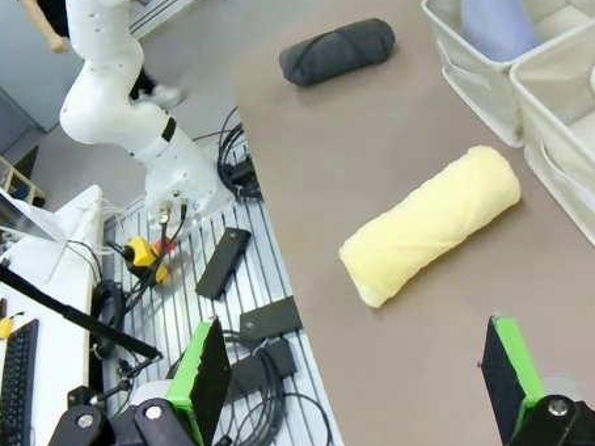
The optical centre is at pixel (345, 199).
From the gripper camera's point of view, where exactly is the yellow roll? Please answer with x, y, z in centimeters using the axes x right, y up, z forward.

(14.6, 1.7, 51.3)

